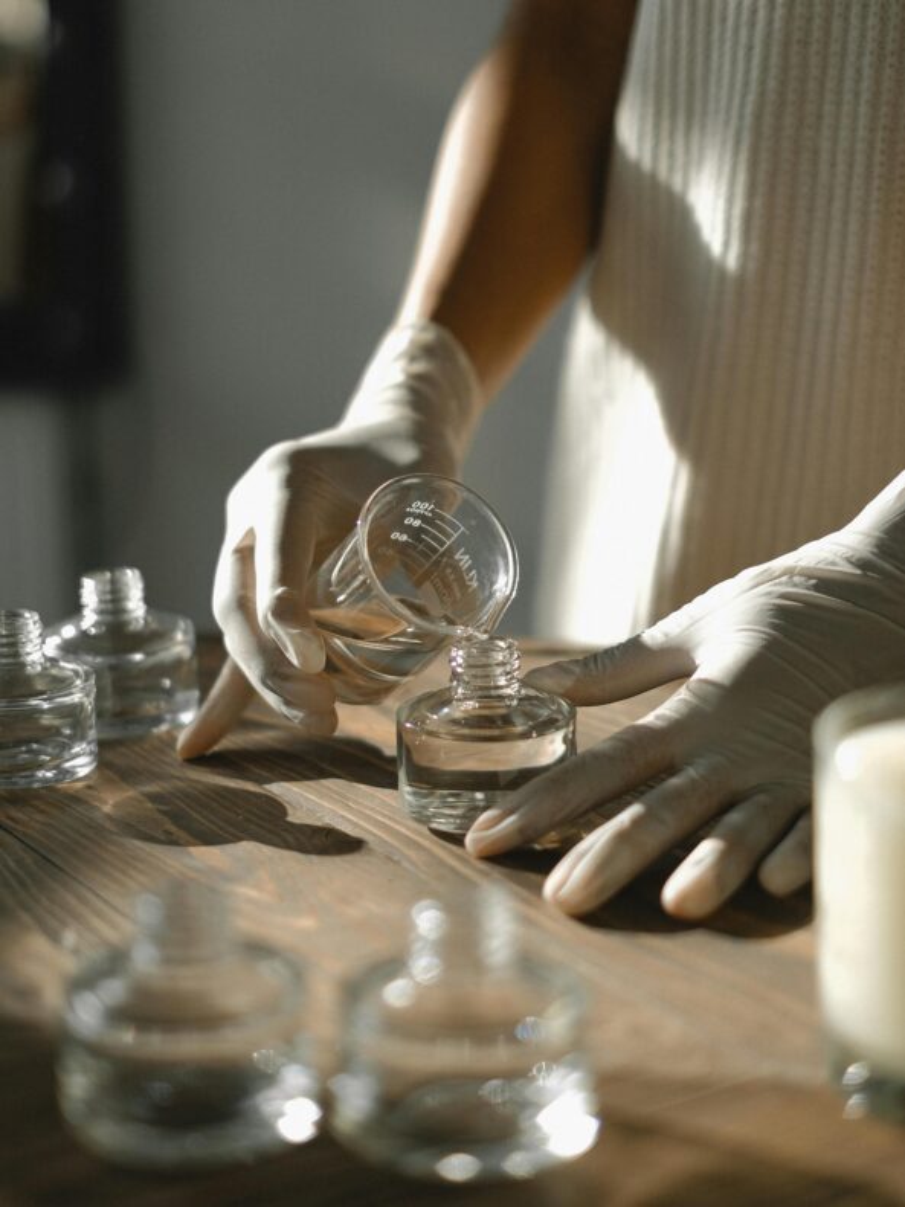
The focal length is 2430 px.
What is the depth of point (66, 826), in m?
0.752
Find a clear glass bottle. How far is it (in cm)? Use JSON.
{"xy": [186, 1044], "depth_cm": 55.4}
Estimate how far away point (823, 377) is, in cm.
101.1
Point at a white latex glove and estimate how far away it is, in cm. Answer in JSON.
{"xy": [318, 518], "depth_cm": 87.9}
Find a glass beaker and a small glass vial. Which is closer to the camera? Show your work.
Glass beaker: pixel (409, 583), depth: about 81.8 cm
Small glass vial: pixel (466, 1052), depth: about 55.1 cm
Compare the depths: 55.1 < 81.8
Closer to the camera: small glass vial
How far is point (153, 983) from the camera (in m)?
0.559
